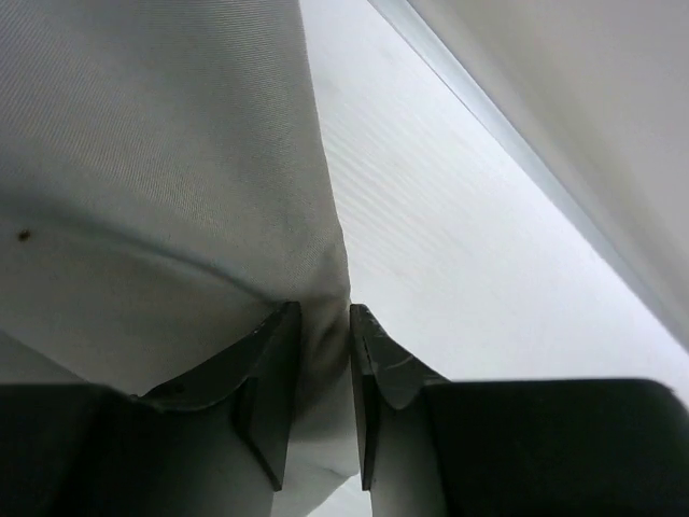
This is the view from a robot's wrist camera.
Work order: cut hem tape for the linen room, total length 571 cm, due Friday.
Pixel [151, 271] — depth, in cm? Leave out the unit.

13.8

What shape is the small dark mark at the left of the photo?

A roundish spot

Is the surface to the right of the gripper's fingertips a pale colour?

Yes, it is

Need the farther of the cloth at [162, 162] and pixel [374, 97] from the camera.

pixel [374, 97]

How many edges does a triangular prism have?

Nine edges

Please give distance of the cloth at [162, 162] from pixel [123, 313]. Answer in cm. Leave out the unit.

5.1

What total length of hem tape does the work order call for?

The work order calls for 571 cm of hem tape.

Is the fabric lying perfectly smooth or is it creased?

The fabric is creased, with folds running through it.

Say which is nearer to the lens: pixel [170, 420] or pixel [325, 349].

pixel [170, 420]

